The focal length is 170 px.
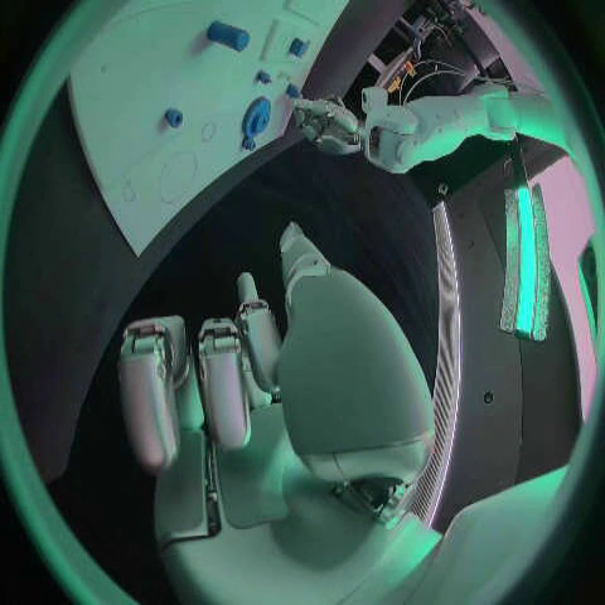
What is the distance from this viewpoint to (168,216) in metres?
0.194

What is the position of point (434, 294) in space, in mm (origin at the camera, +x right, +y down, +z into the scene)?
(1314, -64, 1331)

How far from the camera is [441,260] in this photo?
1581 mm

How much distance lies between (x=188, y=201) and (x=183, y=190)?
25 millimetres

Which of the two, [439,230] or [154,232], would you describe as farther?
[439,230]

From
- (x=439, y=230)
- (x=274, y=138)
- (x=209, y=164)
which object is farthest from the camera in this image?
(x=439, y=230)

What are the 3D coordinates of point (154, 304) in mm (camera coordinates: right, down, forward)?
(-259, 3, 242)

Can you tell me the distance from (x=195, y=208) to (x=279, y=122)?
0.232 metres

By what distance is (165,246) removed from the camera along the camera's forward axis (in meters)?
0.240

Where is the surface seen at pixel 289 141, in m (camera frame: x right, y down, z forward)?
(-0.027, -0.407, 0.446)

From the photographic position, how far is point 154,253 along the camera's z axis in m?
0.217

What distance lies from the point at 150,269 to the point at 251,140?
0.251m

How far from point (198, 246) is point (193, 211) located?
0.057 m

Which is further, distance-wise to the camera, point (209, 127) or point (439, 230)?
point (439, 230)

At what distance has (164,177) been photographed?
5.74 inches

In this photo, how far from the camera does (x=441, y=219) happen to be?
1.810 meters

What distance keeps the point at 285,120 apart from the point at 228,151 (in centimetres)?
17.4

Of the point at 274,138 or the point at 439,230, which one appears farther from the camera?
the point at 439,230

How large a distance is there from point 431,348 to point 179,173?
5.338 ft

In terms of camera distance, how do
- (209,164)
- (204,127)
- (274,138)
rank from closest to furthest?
(204,127) < (209,164) < (274,138)

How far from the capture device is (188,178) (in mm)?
188

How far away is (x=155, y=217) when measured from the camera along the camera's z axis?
0.170 m

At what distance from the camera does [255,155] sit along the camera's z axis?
34.4 centimetres
